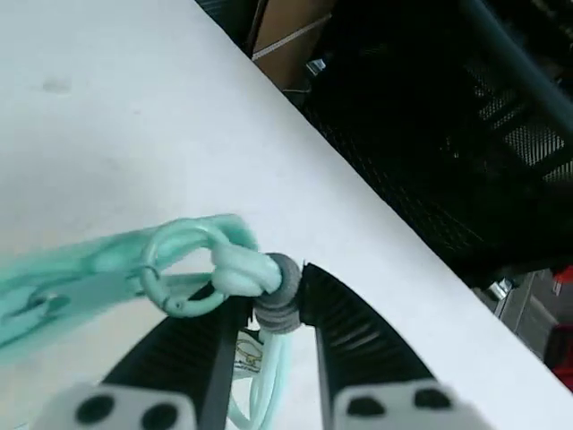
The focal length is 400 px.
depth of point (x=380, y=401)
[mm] around 81 millimetres
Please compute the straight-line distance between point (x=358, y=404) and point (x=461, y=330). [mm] around 362 millimetres
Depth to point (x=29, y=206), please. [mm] around 288 millimetres
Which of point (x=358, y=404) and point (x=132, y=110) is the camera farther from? point (x=132, y=110)
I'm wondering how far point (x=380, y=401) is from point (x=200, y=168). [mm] around 304 millimetres
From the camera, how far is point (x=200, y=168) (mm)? around 357 millimetres
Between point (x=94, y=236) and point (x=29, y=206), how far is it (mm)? around 48 millimetres
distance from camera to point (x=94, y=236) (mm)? around 297 millimetres
